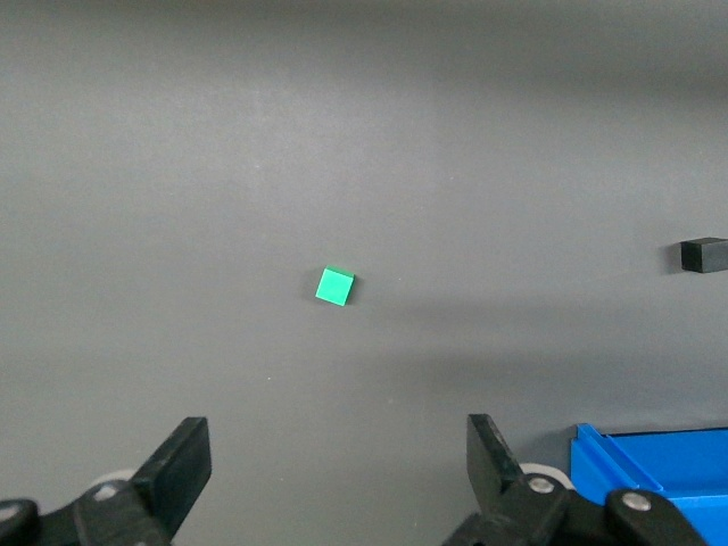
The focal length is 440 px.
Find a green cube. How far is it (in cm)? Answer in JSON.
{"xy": [334, 287], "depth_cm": 52.3}
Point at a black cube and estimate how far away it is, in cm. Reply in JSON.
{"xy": [702, 254], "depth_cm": 51.3}
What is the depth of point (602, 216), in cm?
53.6
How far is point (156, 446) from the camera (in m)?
0.584
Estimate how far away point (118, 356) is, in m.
0.565
